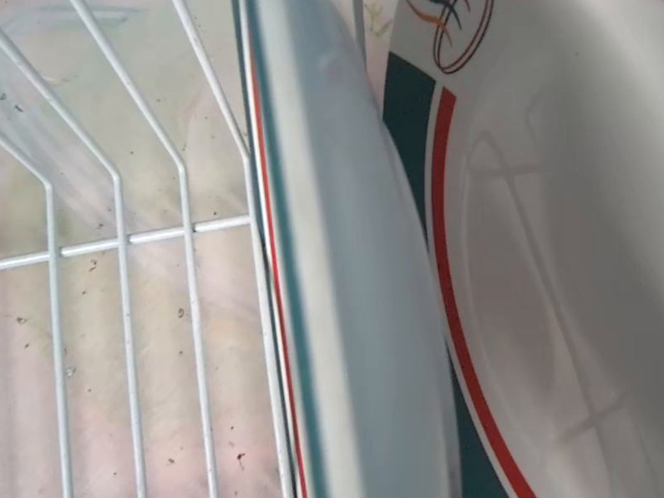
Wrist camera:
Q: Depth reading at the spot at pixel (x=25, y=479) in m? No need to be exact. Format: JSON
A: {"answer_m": 0.25}
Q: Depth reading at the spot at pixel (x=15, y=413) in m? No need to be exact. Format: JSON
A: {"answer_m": 0.26}
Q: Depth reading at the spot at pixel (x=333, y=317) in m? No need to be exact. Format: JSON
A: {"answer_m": 0.07}
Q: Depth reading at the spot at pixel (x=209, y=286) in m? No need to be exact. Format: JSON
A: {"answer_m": 0.26}
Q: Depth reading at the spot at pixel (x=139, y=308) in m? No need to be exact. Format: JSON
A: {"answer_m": 0.26}
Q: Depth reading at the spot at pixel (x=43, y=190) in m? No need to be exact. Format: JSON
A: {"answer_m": 0.27}
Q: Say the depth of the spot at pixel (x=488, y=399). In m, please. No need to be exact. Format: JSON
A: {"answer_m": 0.19}
